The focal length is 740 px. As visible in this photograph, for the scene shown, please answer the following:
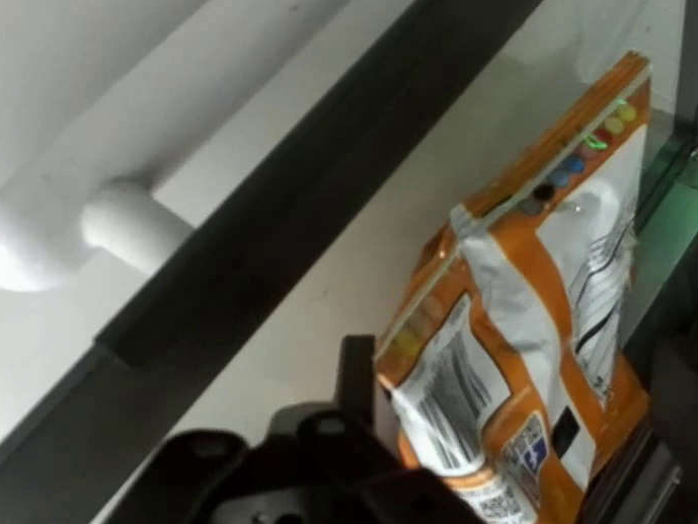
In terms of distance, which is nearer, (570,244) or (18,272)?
(18,272)

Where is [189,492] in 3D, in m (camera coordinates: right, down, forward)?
(-0.022, 0.032, 0.104)

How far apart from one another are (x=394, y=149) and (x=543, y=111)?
2.53 inches

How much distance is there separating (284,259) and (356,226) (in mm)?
22

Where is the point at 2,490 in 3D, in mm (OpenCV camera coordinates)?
(-51, 34, 111)

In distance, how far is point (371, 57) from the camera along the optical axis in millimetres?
143

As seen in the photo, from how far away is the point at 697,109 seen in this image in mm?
308

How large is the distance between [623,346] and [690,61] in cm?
11.1

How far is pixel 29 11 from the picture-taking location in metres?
0.15

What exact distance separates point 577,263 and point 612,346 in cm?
4.0

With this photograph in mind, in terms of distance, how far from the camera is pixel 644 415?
0.28 m

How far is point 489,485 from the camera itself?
0.16 m

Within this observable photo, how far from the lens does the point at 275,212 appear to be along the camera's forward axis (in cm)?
13.4

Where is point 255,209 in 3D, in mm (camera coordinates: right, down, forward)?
(-16, -9, 130)

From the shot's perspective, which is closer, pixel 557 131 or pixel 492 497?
pixel 492 497

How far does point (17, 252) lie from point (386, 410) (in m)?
0.07

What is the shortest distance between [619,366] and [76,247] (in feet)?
0.67

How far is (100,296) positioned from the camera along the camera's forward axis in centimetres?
17.8

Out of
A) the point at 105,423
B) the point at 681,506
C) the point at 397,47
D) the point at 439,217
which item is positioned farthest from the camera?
the point at 681,506

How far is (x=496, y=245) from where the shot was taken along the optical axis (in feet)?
0.55

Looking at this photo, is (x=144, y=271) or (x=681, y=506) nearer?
(x=144, y=271)

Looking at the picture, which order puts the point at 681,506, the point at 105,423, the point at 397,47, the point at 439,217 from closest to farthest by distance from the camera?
the point at 105,423 < the point at 397,47 < the point at 439,217 < the point at 681,506

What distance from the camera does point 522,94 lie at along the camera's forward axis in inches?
7.38
